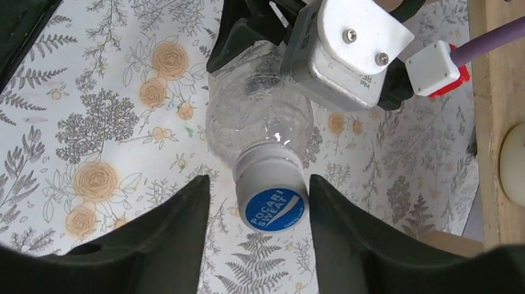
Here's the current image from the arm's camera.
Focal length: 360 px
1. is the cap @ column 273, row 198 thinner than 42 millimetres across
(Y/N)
Y.
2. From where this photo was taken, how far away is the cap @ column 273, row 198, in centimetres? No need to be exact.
14
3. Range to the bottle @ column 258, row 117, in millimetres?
172
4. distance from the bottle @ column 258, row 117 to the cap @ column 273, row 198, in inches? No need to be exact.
2
